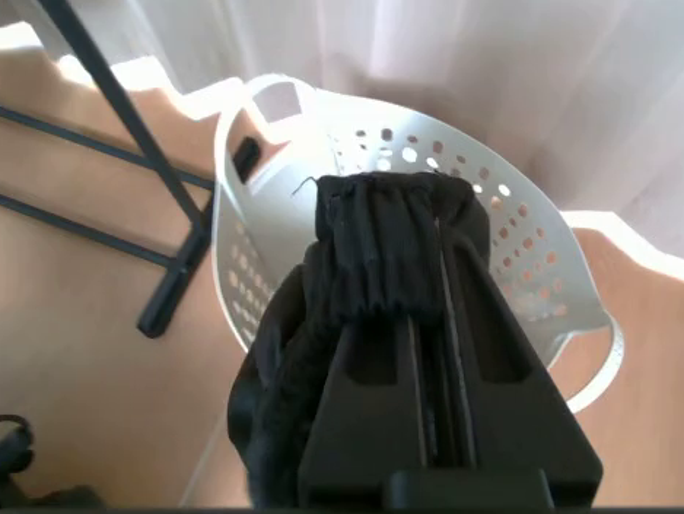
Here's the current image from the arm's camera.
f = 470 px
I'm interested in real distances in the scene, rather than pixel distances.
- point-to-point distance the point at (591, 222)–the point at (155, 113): 34.7 in
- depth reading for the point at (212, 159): 36.9 in
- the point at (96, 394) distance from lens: 30.2 in
